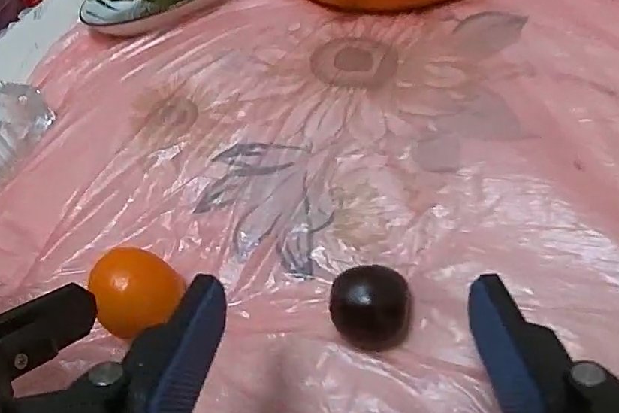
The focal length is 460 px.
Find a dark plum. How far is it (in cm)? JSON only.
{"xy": [369, 307], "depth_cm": 14.7}
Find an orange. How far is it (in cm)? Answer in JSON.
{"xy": [135, 292], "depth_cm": 15.9}
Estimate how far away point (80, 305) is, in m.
0.125
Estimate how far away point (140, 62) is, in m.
0.292
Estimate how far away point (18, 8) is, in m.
1.216
